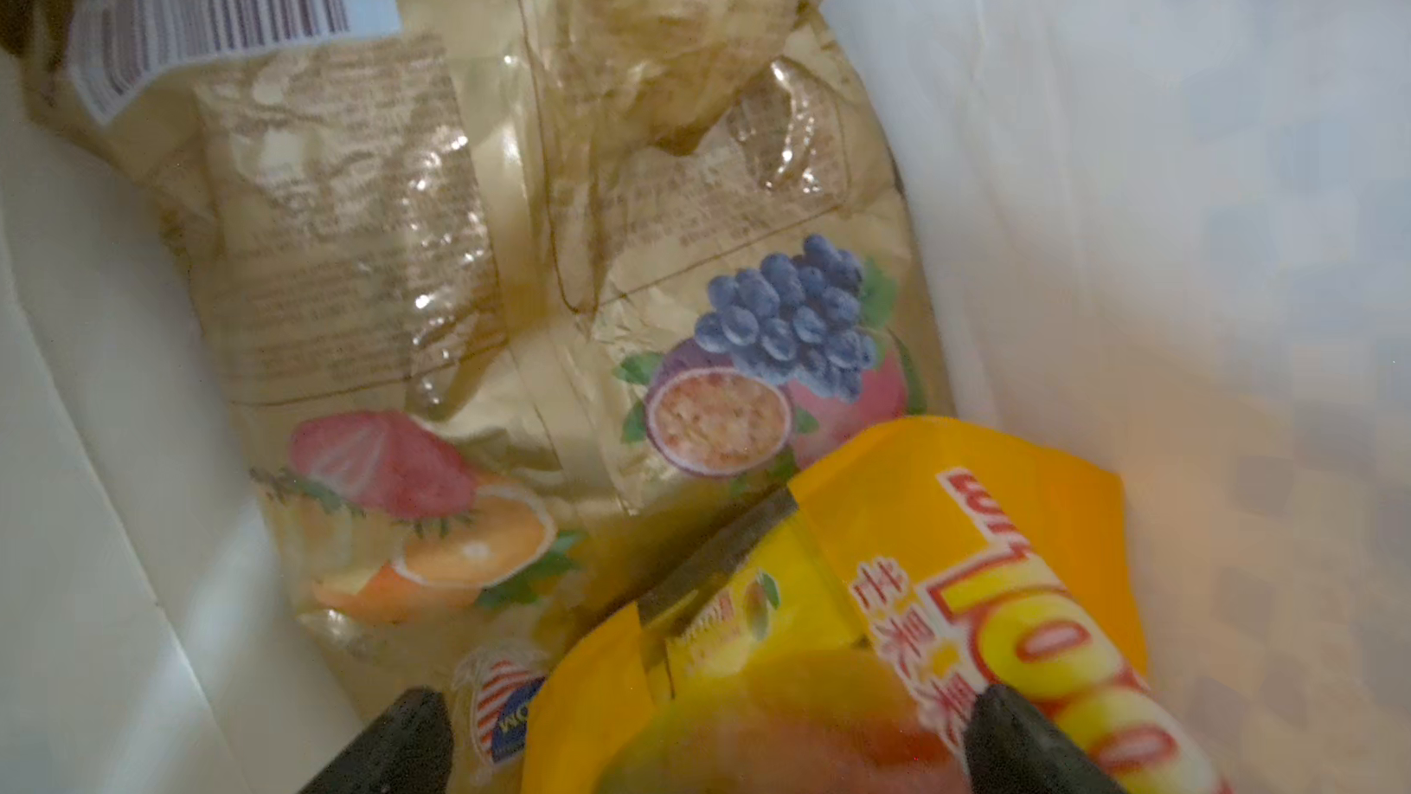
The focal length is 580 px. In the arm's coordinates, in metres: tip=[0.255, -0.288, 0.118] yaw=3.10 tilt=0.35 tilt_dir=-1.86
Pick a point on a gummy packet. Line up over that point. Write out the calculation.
Gummy packet: at (916, 594)
Where the gripper would land: (683, 599)
Error right in the image ≈ 0.041 m
Error up in the image ≈ 0.014 m
Image right, in the arm's axes = (cos(yaw), sin(yaw)) = (cos(3.10), sin(3.10)) = (-0.999, 0.042)
Image up, in the arm's axes = (-sin(yaw), cos(yaw)) = (-0.042, -0.999)
Move = error right × image right + error up × image up = 0.041 × (-0.999, 0.042) + 0.014 × (-0.042, -0.999) = (-0.042, -0.012) m
Goal = tip + move = (0.255, -0.288) + (-0.042, -0.012) = (0.213, -0.300) m
Distance to move = √((-0.042)² + (-0.012)²) = 0.044 m
Lined up before moving (within 0.02 m)? 0.044 ≥ 0.02, so no
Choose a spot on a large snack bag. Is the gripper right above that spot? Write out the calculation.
Large snack bag: at (420, 235)
Where the gripper would land: (683, 599)
Error right in the image ≈ -0.050 m
Error up in the image ≈ 0.076 m
Image right, in the arm's axes = (cos(yaw), sin(yaw)) = (cos(3.10), sin(3.10)) = (-0.999, 0.042)
Image up, in the arm's axes = (-sin(yaw), cos(yaw)) = (-0.042, -0.999)
Move = error right × image right + error up × image up = -0.050 × (-0.999, 0.042) + 0.076 × (-0.042, -0.999) = (0.047, -0.078) m
Goal = tip + move = (0.255, -0.288) + (0.047, -0.078) = (0.302, -0.366) m
Distance to move = √(0.047² + (-0.078)²) = 0.091 m
Lined up (within 0.02 m)? 0.091 ≥ 0.02, so no
